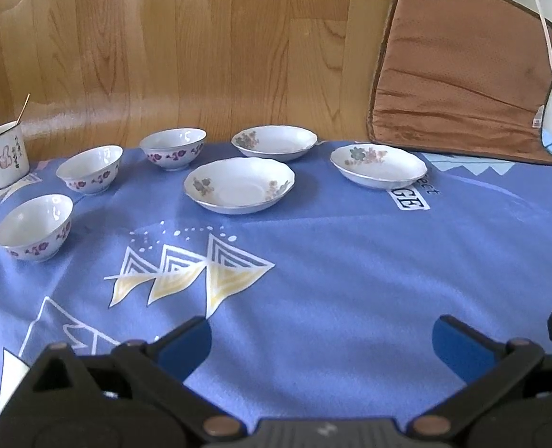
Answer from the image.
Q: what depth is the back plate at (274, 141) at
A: Looking through the camera, the back plate at (274, 141) is about 50.7cm away.
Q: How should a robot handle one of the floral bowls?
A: Grip it gently by the rim and set it down softly, as it may chip or break.
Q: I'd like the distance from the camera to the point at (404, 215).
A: The point at (404, 215) appears at a camera distance of 34.3cm.
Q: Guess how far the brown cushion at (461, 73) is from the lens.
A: The estimated depth of the brown cushion at (461, 73) from the camera is 50.3cm.
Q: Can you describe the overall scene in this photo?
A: White dishes with floral decoration, some deep and some shallow, are set out on a blue cloth printed with white and cream shapes. Behind them are a wood-grain panel and a brown padded item. Dark gripper parts with blue pads are visible along the bottom.
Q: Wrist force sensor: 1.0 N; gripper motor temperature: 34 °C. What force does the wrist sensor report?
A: The wrist sensor reports a force of 1.0 N.
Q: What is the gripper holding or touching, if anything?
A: Nothing; it is empty.
